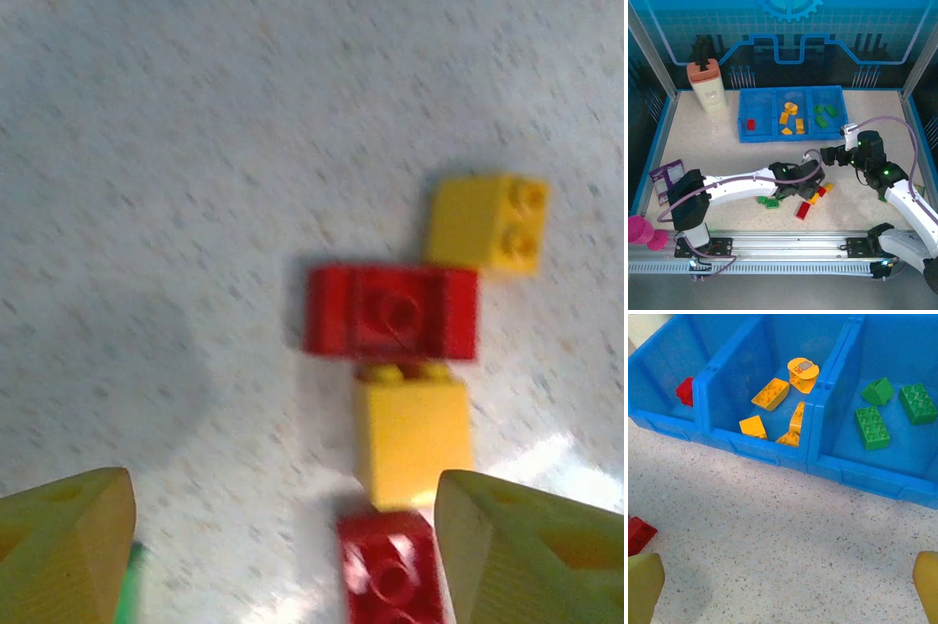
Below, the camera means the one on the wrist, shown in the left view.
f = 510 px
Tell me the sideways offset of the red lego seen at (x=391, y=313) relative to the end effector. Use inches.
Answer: That's 1.5 inches to the right.
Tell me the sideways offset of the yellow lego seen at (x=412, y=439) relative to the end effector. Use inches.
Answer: That's 1.6 inches to the right.
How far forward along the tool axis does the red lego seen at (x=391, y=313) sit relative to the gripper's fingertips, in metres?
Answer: I'd say 0.088 metres.
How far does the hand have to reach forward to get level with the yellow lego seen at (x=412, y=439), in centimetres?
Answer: About 5.9 centimetres.
